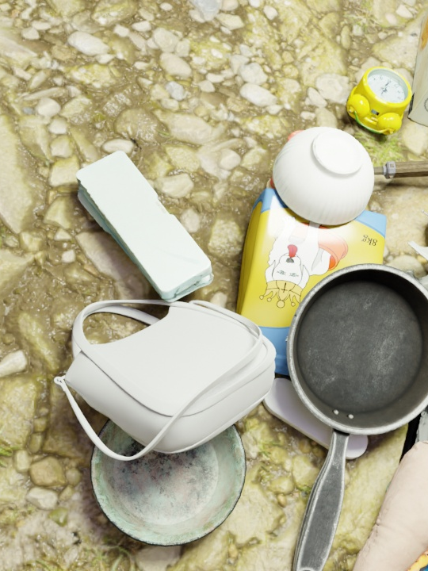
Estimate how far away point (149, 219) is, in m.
0.80
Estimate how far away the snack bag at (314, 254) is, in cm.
86.0
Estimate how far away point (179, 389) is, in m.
0.70
